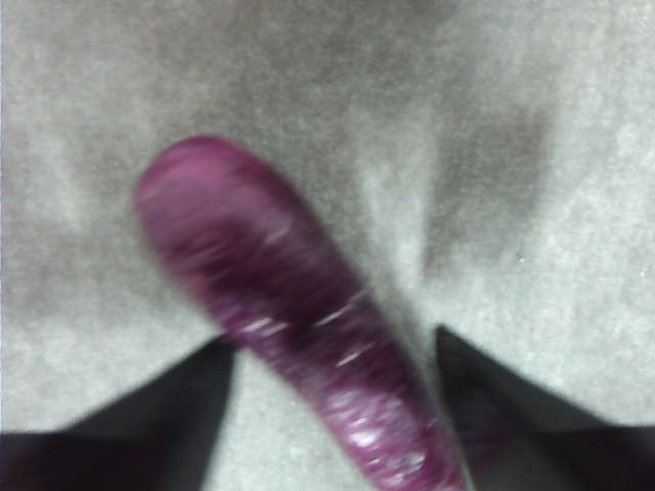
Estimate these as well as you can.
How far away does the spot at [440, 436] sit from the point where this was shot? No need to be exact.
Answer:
approximately 5in
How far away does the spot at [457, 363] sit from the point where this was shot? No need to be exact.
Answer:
approximately 4in
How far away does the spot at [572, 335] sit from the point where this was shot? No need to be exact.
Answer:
approximately 7in
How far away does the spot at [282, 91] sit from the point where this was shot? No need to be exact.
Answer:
approximately 5in
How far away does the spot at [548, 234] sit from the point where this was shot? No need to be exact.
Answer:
approximately 6in
